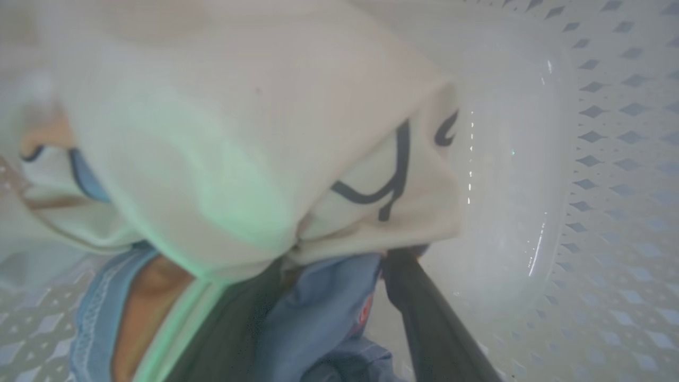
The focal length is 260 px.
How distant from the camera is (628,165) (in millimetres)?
114
